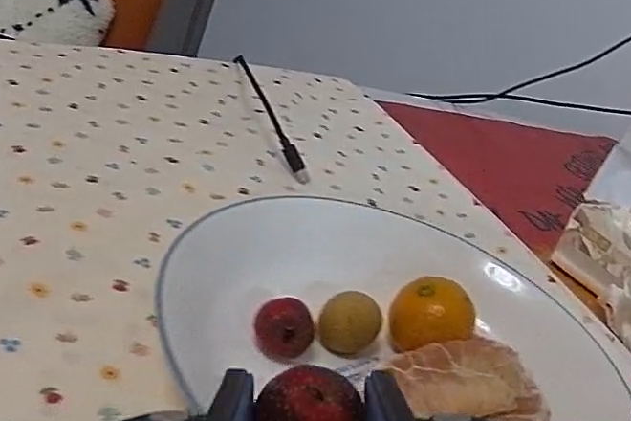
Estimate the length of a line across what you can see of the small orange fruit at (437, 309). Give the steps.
Actual span ≈ 3.7 cm
Edges: (388, 318), (471, 303)
Span in the image = sqrt((471 - 388)^2 + (318 - 303)^2) = 84 px
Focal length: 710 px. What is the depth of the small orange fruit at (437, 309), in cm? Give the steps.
Distance = focal length * actual span / span in the image = 710 * 3.7 / 84 = 31.3 cm
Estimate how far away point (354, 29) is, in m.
1.409
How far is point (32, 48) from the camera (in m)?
0.484
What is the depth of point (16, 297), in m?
0.268
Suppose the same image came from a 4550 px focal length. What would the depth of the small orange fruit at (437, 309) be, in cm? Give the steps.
Distance = focal length * actual span / span in the image = 4550 * 3.7 / 84 = 200.4 cm
